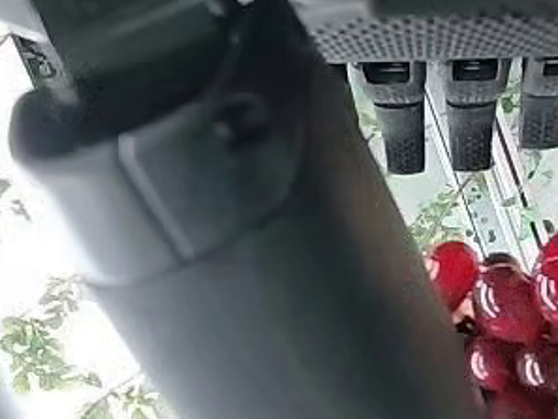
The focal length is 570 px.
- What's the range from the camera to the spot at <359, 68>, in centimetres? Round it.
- 11 centimetres
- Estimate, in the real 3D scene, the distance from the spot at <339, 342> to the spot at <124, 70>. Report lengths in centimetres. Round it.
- 4 centimetres
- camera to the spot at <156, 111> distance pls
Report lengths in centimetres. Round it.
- 6 centimetres
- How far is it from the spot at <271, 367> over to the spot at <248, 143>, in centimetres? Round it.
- 3 centimetres
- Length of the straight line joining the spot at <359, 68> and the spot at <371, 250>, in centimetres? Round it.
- 5 centimetres
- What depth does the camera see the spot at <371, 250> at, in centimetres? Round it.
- 7 centimetres
